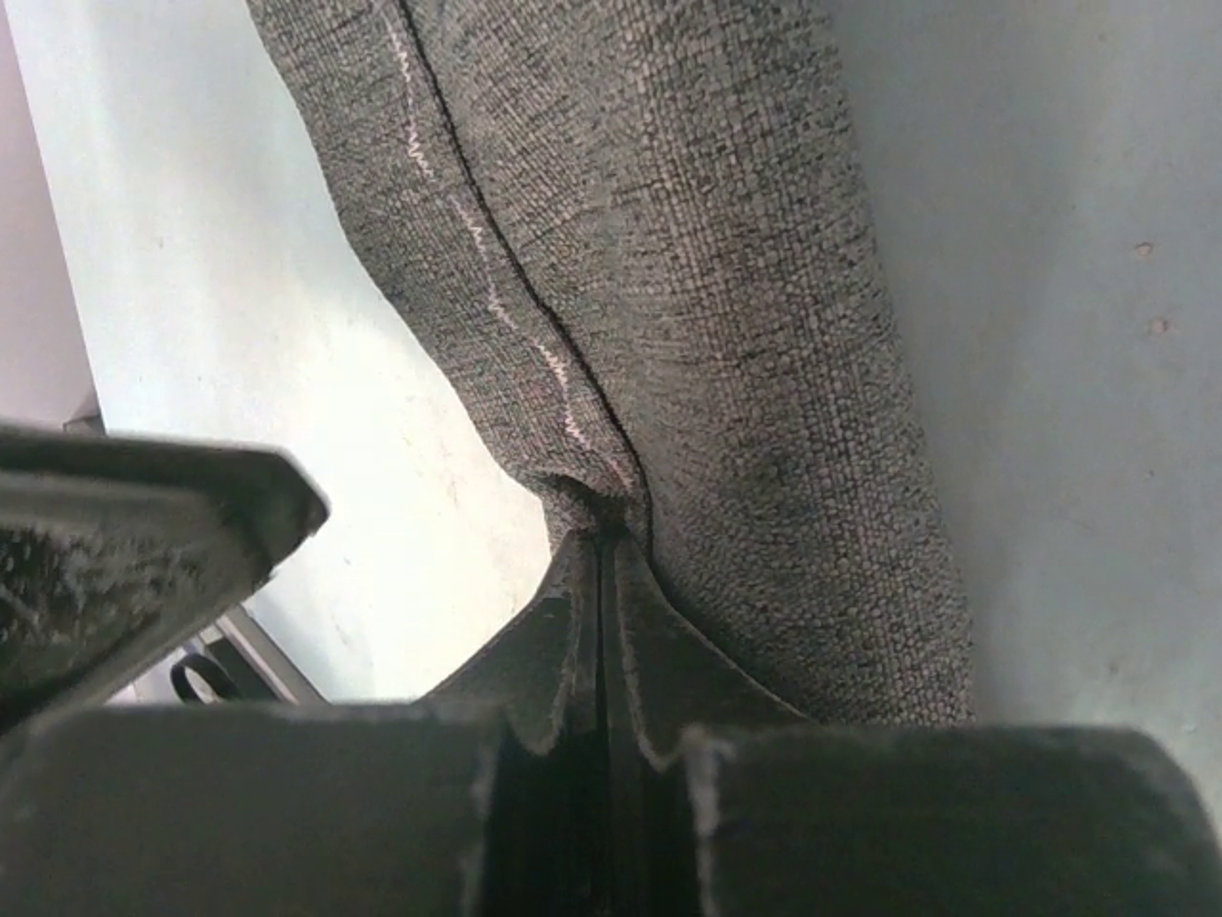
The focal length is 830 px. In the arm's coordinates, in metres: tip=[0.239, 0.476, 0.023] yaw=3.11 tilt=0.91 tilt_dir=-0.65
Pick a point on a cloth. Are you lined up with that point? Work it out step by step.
Cloth: pixel (589, 151)
Where the gripper would land, going straight down: (641, 532)
Error right in the image ≈ 0.011 m (measured parallel to the ground, though from here the point appears left of the landing spot)
Error up in the image ≈ 0.069 m
Image right, in the arm's axes = (cos(yaw), sin(yaw)) = (cos(3.11), sin(3.11)) = (-1.000, 0.032)
Image up, in the arm's axes = (-sin(yaw), cos(yaw)) = (-0.032, -1.000)
Move = error right * image right + error up * image up = 0.011 * (-1.000, 0.032) + 0.069 * (-0.032, -1.000) = (-0.013, -0.069) m
New position = tip + move = (0.239, 0.476) + (-0.013, -0.069) = (0.226, 0.407) m
Distance to move = sqrt((-0.013)^2 + (-0.069)^2) = 0.070 m
Lined up (within 0.02 m)? 0.070 >= 0.02, so no
